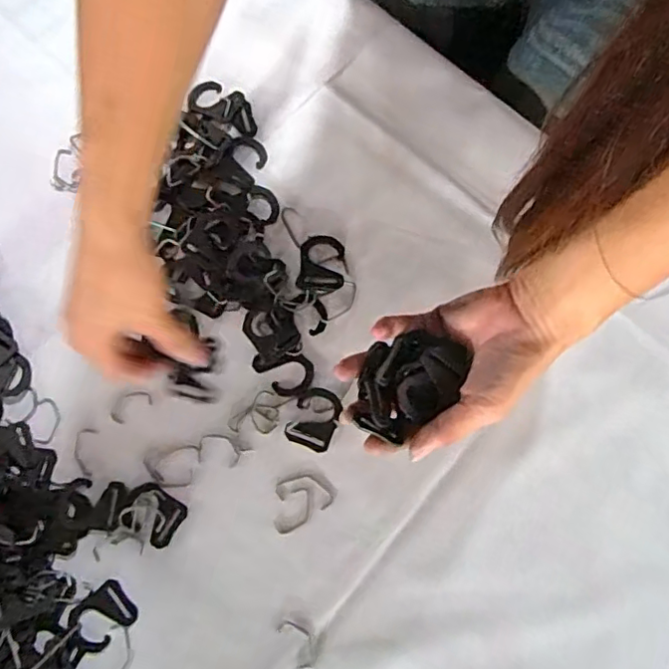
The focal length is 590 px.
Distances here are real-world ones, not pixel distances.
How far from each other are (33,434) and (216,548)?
6.30 inches

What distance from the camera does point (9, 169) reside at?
1.597 feet

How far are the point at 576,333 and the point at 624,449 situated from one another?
0.137 m

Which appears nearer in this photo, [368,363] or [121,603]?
[368,363]

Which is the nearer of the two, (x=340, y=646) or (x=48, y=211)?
(x=340, y=646)

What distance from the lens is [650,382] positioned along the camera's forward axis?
0.434m

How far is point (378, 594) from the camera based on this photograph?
406mm

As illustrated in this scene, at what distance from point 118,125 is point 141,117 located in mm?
13

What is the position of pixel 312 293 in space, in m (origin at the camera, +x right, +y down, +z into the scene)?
(-0.017, -0.032, 0.454)

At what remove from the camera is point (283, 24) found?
0.497m

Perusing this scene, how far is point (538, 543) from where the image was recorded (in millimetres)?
414

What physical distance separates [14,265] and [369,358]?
11.98 inches

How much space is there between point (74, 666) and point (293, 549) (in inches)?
6.46

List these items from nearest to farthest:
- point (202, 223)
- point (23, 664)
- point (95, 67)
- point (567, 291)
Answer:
point (95, 67) → point (567, 291) → point (23, 664) → point (202, 223)

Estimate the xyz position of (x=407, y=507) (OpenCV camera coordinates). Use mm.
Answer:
(53, 124, 420)

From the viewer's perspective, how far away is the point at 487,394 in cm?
34.1

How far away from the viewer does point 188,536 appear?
416 millimetres

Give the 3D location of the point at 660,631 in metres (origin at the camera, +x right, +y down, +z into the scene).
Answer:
(0.220, 0.201, 0.396)

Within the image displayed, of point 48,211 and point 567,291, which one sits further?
point 48,211

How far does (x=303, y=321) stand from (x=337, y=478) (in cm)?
12.0

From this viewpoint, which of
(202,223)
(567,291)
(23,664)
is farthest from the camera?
(202,223)

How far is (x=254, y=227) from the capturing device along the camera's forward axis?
1.528 ft

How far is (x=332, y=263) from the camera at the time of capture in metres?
0.461
